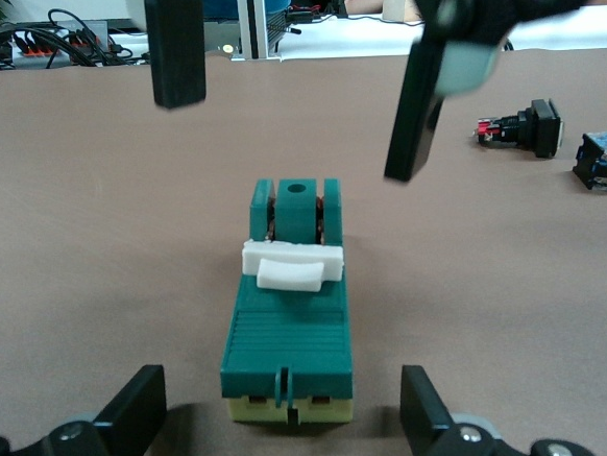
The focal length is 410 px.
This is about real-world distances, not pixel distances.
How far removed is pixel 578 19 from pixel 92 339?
4.278 feet

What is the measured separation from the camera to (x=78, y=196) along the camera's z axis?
0.293m

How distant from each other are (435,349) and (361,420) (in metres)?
0.047

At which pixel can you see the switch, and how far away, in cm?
(289, 307), 14.9 cm

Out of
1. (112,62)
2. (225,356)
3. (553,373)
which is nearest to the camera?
(225,356)

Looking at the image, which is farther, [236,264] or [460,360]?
[236,264]

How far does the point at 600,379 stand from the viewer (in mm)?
153

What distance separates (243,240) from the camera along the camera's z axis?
0.788ft

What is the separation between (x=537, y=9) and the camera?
10.9 cm

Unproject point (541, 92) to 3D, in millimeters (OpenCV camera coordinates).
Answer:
(282, -160, 474)

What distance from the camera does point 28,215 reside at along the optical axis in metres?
0.273

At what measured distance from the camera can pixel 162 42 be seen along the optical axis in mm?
157

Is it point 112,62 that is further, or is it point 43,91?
point 112,62

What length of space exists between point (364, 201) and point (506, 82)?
0.364 metres

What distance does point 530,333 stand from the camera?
0.569ft

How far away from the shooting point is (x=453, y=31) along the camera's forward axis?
118mm

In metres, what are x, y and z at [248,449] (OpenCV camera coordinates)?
(-0.019, 0.075, 0.135)

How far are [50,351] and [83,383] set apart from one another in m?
0.028
